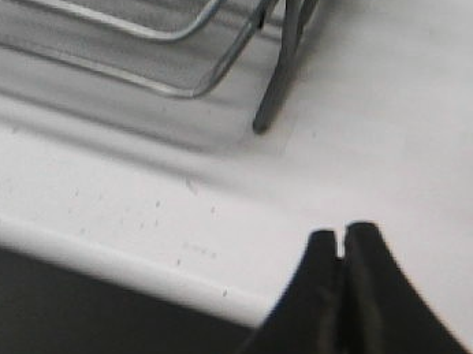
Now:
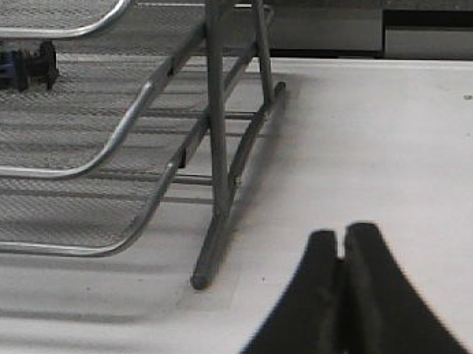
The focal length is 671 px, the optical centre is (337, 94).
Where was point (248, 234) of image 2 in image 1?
[306, 83]
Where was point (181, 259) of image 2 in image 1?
[245, 96]
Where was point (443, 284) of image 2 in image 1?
[470, 174]
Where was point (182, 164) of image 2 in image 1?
[260, 25]
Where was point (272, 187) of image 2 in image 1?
[334, 35]
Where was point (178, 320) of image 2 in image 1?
[238, 158]
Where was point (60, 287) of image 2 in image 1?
[139, 103]
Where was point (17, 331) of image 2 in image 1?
[102, 139]
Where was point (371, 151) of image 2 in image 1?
[434, 12]
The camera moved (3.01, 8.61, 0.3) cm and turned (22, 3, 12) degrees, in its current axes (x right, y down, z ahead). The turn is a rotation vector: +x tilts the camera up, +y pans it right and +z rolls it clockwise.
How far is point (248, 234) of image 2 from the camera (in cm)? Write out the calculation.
Match in image 1: (306, 83)
Lens distortion: small
With the camera's turn undone = (306, 83) rotated by (-22, -3, -12) degrees = (294, 362)
Disparity in y = 362 − 234 = 128 px
Pixels from centre = 362 − 94 = 268 px
Depth = (focal length × move down − pixels from centre × move ahead) ÷ disparity = (671 × 8.61 − 268 × 0.3) ÷ 128 = (5777.31 − 80.4) ÷ 128 = 5696.91 ÷ 128 = 44.5 cm
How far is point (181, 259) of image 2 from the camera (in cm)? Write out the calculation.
Match in image 1: (245, 96)
Lens distortion: small
With the camera's turn undone = (245, 96) rotated by (-22, -3, -12) degrees = (231, 393)
Disparity in y = 393 − 259 = 134 px
Pixels from centre = 393 − 94 = 299 px
Depth = (focal length × move down − pixels from centre × move ahead) ÷ disparity = (671 × 8.61 − 299 × 0.3) ÷ 134 = (5777.31 − 89.7) ÷ 134 = 5687.61 ÷ 134 = 42.4 cm
